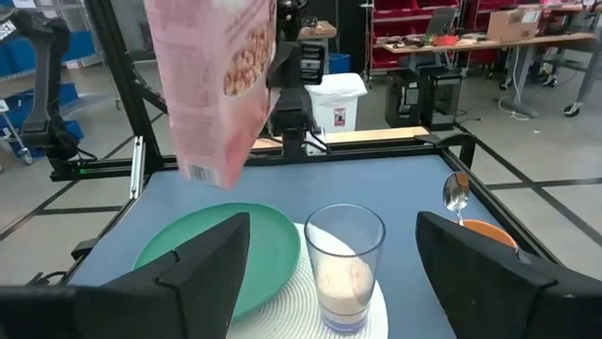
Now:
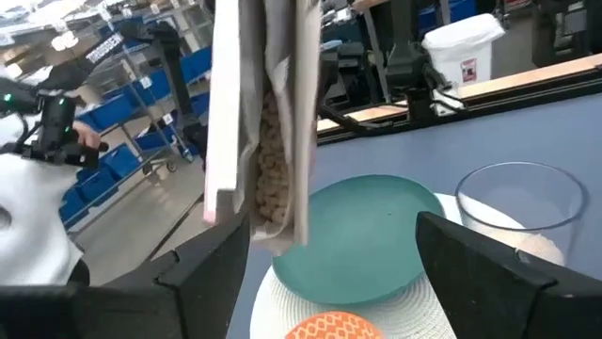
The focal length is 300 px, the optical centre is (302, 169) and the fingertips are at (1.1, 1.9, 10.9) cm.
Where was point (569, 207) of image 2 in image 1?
[376, 238]
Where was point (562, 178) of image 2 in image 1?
[374, 217]
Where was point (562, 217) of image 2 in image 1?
[371, 244]
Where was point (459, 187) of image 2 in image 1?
[309, 218]
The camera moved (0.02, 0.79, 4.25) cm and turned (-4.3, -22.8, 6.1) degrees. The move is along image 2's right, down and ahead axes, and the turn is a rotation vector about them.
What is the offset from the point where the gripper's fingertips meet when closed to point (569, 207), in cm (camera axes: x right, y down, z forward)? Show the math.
In image 1: (376, 238)
Lens distortion: small, but the point shifts too little to triangulate reliably
Depth by eye ≈ 22.1 cm
Right of the camera ≈ 20.0 cm
Down from the camera ≈ 2.8 cm
Offset = (right, down, depth) − fingertips = (20.0, 2.8, 22.1) − (1.1, 1.9, 10.9) = (18.9, 0.9, 11.2) cm
Between the fingers? no
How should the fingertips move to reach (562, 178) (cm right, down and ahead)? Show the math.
In image 1: (374, 217)
Lens distortion: small, but the point shifts too little to triangulate reliably
Depth by eye ≈ 23.1 cm
Right of the camera ≈ 20.4 cm
Down from the camera ≈ 0.7 cm
Offset = (right, down, depth) − fingertips = (20.4, 0.7, 23.1) − (1.1, 1.9, 10.9) = (19.3, -1.2, 12.2) cm
Between the fingers? no
